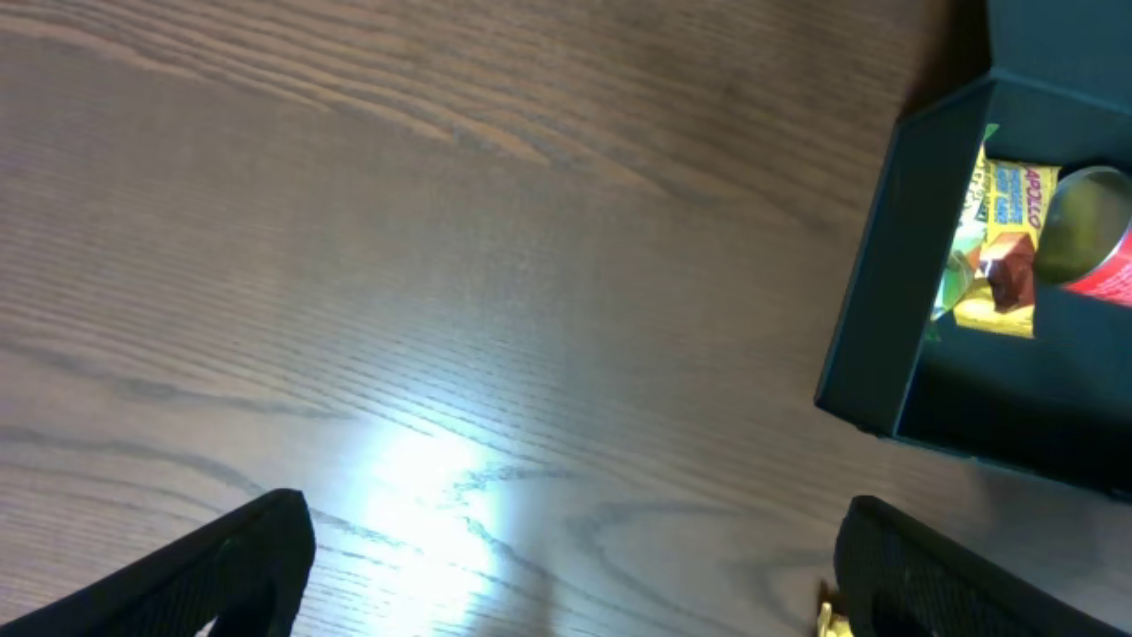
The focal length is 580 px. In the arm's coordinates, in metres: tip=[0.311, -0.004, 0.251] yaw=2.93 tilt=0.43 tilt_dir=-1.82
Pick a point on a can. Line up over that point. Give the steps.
Can: at (1083, 262)
Spot straight below the gripper: (560, 361)
Offset right in the picture ≈ 0.278 m
Offset up in the picture ≈ 0.062 m
Picture right, in the arm's axes = (cos(yaw), sin(yaw)) = (cos(2.93), sin(2.93)) = (-0.978, 0.210)
Picture up, in the arm's axes = (-sin(yaw), cos(yaw)) = (-0.210, -0.978)
Move = offset right × picture right + offset up × picture up = 0.278 × (-0.978, 0.210) + 0.062 × (-0.210, -0.978) = (-0.285, -0.002) m
Target = tip + move = (0.311, -0.004) + (-0.285, -0.002) = (0.026, -0.006) m
Length of the move = √((-0.285)² + (-0.002)²) = 0.285 m
Already lined up (within 0.02 m)? 0.285 ≥ 0.02, so no
